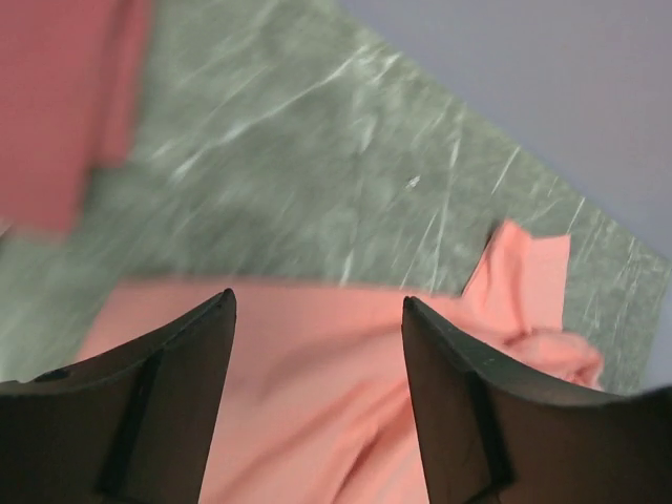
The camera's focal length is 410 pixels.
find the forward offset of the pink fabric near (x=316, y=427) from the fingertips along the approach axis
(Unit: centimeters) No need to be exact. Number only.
2
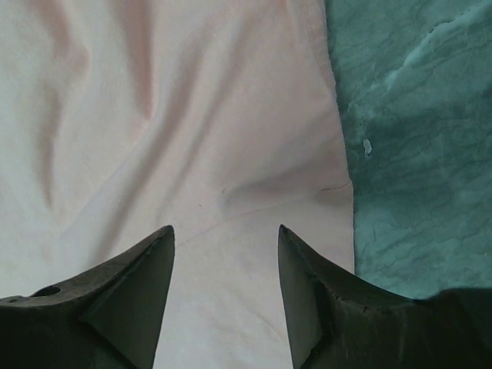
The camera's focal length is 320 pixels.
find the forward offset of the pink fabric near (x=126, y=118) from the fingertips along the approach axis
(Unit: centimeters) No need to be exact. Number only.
7
